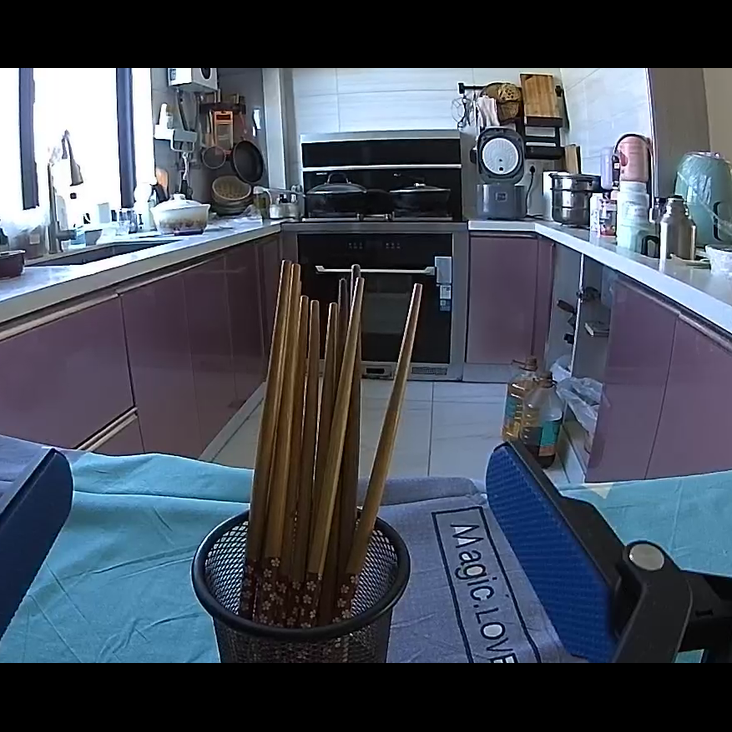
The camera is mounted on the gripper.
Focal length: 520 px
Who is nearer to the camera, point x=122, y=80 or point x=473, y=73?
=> point x=122, y=80
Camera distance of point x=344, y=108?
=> around 258.6 cm
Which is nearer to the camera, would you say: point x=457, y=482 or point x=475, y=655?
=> point x=475, y=655
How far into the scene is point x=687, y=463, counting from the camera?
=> around 79.2 cm
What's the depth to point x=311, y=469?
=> around 21.9 cm
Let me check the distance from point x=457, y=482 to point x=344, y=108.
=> around 266.5 cm
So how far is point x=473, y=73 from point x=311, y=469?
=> around 282.3 cm
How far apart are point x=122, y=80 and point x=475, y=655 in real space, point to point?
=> around 251.2 cm
